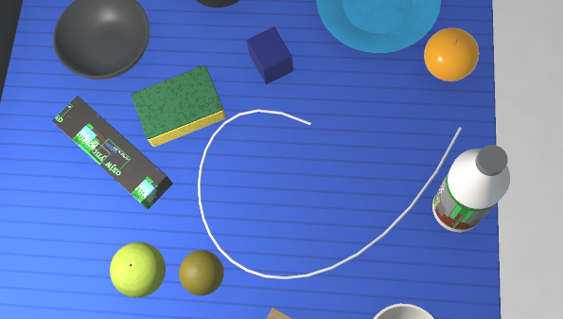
How far do you reckon the bowl seen at 101,35 is from the block seen at 270,55 in centimetres? Around 26.6 cm.
Depth to the bowl seen at 101,35, please. Give it in centimetres. Maybe 102.4 cm.
Estimate depth: the ball seen at 201,273. Give it in centimetres. It's about 85.1 cm away.
Judge whether the block seen at 270,55 lies more than 200 cm away from the camera. True or false? False
Camera distance of the spot at 226,251 in centimetres? Its depth is about 91.5 cm.
